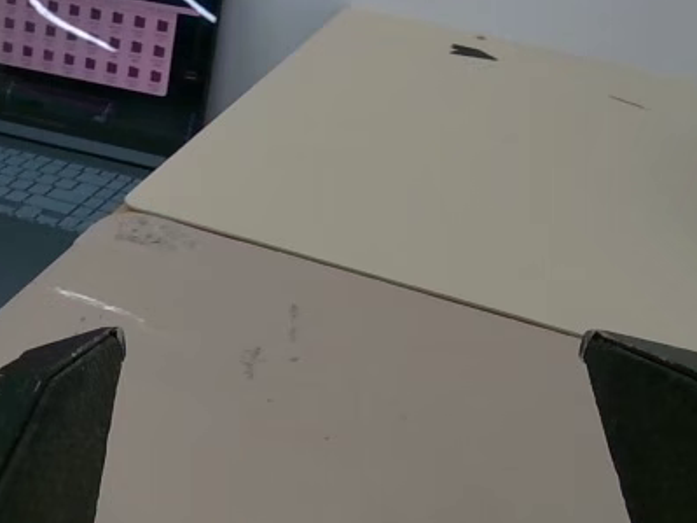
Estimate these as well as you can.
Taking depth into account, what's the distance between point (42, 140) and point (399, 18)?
About 34.0 cm
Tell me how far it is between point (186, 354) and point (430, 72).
About 35.7 cm
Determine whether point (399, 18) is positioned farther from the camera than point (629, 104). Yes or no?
Yes
